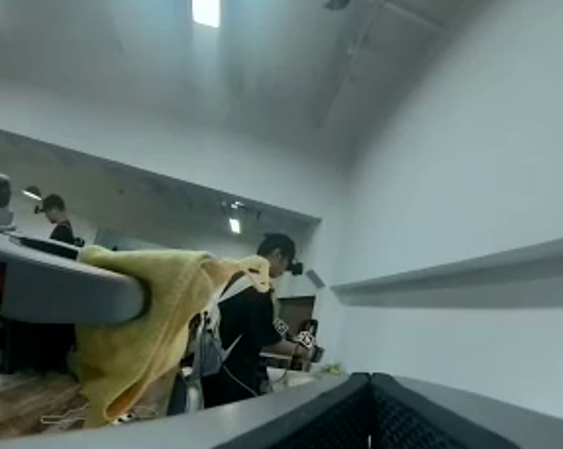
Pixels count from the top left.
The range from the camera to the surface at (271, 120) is 3.12 m.
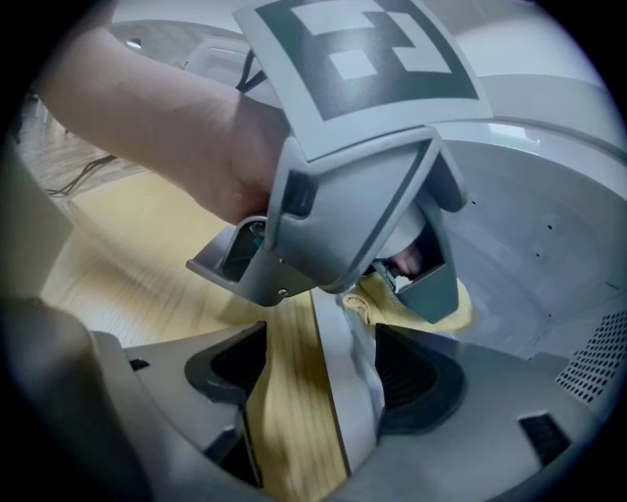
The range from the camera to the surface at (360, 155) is 0.04 m.
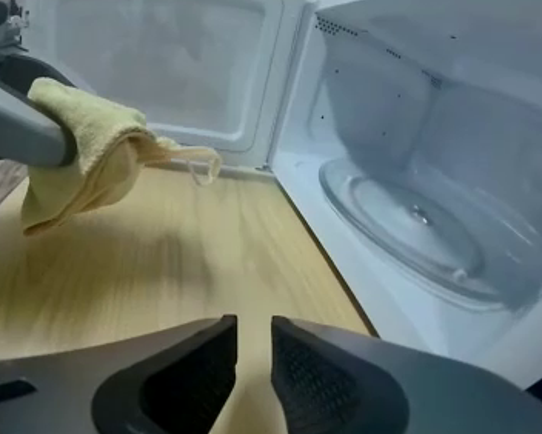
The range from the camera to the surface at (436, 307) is 0.14 m.
